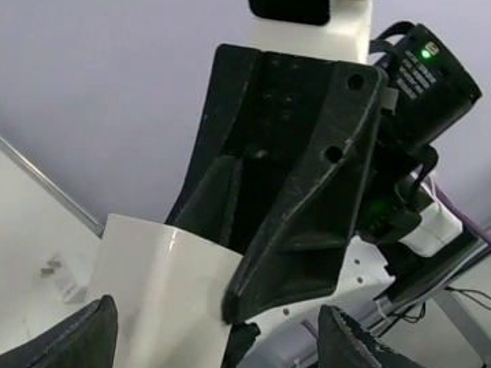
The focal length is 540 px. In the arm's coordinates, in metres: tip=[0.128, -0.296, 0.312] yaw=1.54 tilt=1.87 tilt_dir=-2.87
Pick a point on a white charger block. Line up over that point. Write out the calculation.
White charger block: at (167, 277)
Spot straight below the gripper: (162, 360)
Error right in the picture ≈ -0.014 m
Error up in the picture ≈ 0.010 m
Picture right, in the arm's axes = (cos(yaw), sin(yaw)) = (cos(1.54), sin(1.54)) = (0.031, 1.000)
Picture up, in the arm's axes = (-sin(yaw), cos(yaw)) = (-1.000, 0.031)
Move = error right × picture right + error up × picture up = -0.014 × (0.031, 1.000) + 0.010 × (-1.000, 0.031) = (-0.010, -0.014) m
New position = tip + move = (0.128, -0.296) + (-0.010, -0.014) = (0.118, -0.310) m
Length of the move = √((-0.010)² + (-0.014)²) = 0.017 m
Lined up before moving (within 0.02 m)? 0.017 < 0.02, so yes
